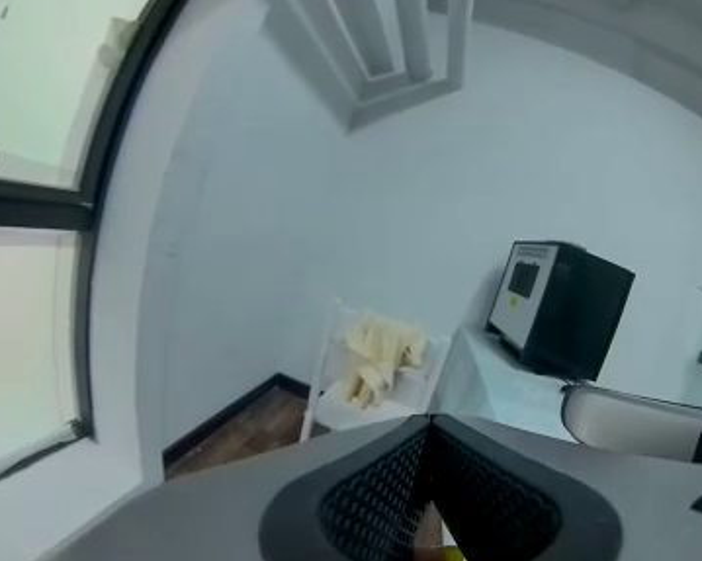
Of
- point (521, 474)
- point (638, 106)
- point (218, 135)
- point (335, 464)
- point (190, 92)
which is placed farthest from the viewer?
point (638, 106)

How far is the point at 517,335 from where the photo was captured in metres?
0.97

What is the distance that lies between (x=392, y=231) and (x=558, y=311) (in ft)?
3.08

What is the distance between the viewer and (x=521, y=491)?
57 mm

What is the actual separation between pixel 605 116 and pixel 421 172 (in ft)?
3.76

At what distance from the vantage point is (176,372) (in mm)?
1019

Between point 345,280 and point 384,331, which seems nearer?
point 384,331

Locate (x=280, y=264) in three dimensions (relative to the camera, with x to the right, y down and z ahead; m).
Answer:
(-0.345, -0.075, 1.476)

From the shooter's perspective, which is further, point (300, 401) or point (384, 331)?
point (300, 401)

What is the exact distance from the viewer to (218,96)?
0.74 m

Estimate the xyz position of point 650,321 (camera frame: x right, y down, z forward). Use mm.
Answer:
(1630, 257, 1102)

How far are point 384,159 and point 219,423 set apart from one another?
61.66 inches

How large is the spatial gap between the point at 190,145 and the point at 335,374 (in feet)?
2.47

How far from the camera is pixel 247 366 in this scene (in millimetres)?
1474

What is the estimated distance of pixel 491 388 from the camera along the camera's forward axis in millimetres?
737

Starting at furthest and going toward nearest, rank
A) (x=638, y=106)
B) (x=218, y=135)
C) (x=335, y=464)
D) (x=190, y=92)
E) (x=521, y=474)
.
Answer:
(x=638, y=106)
(x=218, y=135)
(x=190, y=92)
(x=335, y=464)
(x=521, y=474)

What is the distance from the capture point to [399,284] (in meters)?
1.56

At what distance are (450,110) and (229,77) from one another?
46.31 inches

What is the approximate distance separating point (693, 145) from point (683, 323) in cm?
114.0

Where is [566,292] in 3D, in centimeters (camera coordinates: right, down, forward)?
(73.0, 4.7, 83.6)

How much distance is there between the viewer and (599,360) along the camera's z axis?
0.85 metres

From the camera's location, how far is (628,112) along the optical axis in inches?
41.93
